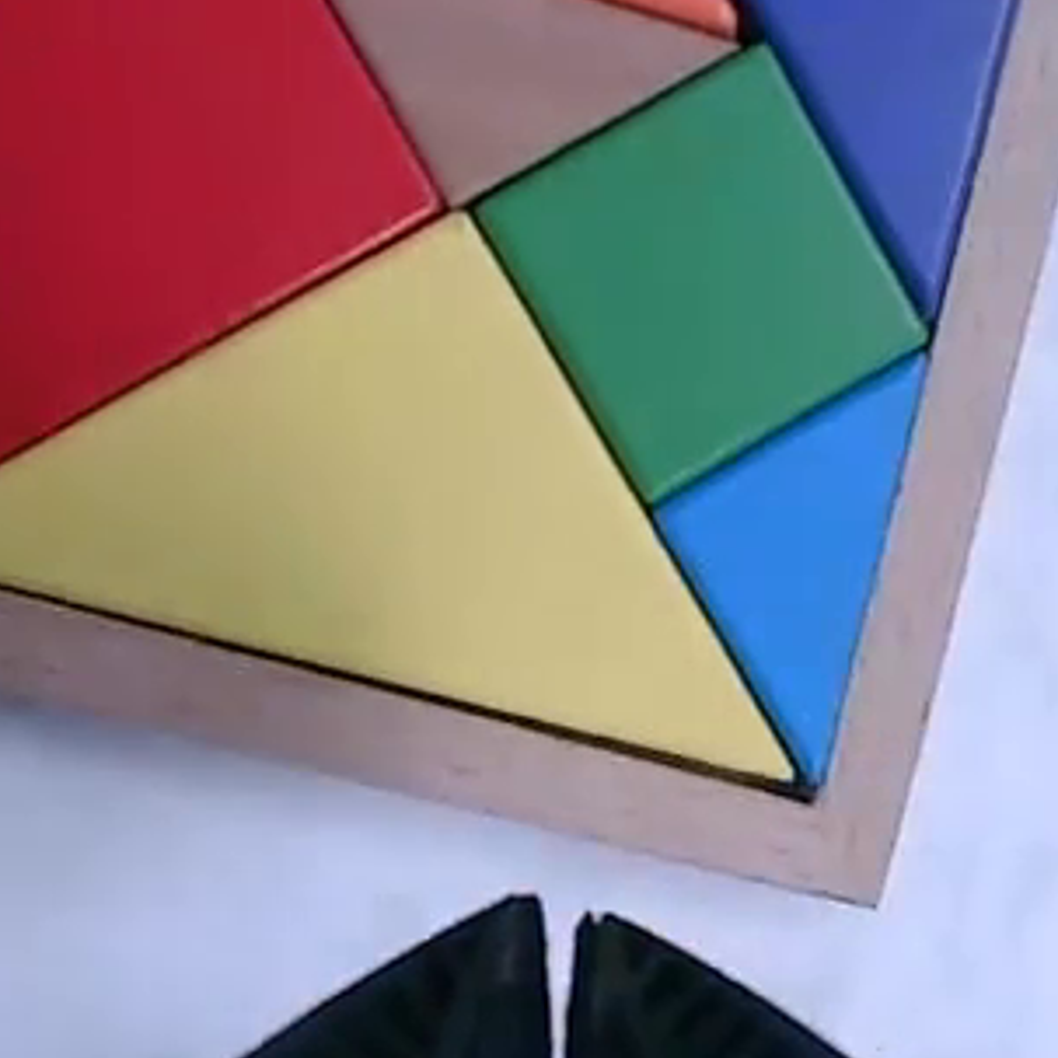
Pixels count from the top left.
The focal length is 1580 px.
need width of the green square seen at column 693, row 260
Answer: 36 mm
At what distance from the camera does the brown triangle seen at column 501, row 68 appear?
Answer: 166 mm
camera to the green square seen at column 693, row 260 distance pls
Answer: 171 mm
